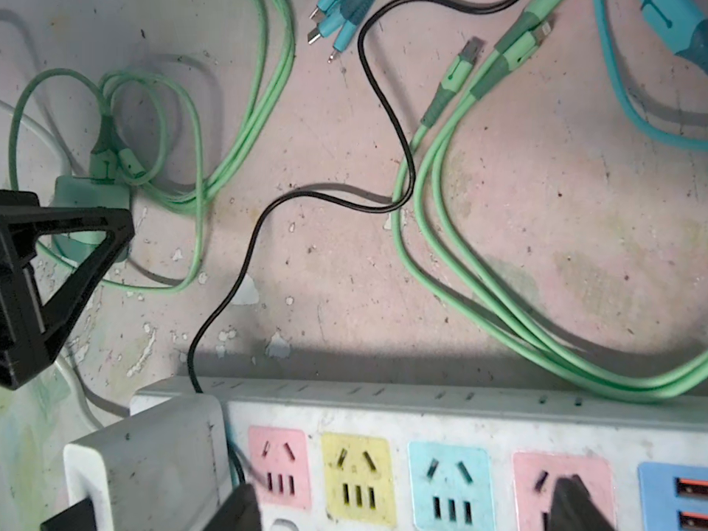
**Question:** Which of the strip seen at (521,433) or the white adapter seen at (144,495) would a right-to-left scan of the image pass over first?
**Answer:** the strip

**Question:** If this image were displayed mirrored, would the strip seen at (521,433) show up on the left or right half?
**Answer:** left

